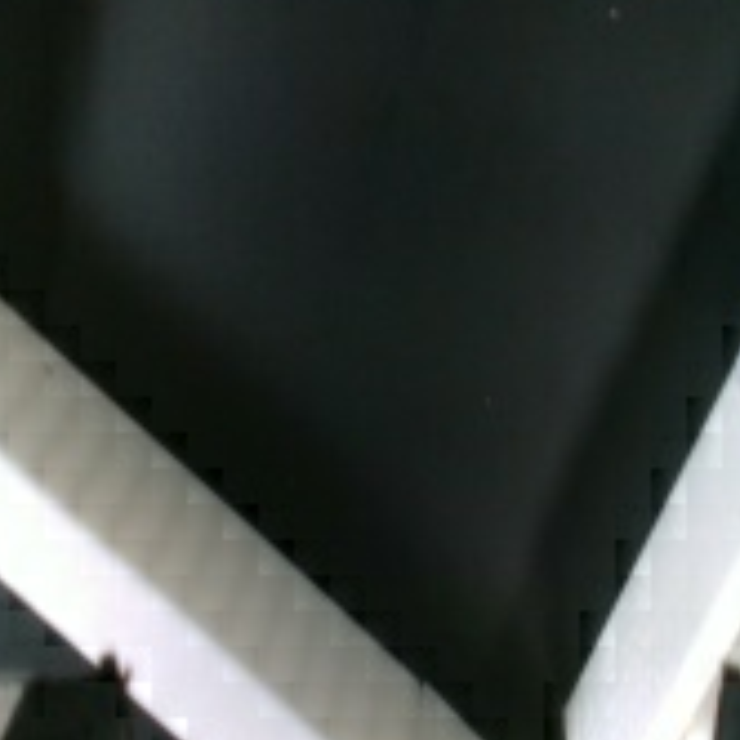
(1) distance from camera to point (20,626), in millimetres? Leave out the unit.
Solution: 221
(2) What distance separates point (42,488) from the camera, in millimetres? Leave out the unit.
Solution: 173
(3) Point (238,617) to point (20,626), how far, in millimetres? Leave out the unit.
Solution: 85
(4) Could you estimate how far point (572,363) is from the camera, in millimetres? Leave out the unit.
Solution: 173
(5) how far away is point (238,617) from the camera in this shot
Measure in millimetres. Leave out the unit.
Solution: 182
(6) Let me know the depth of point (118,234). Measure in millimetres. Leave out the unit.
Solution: 184
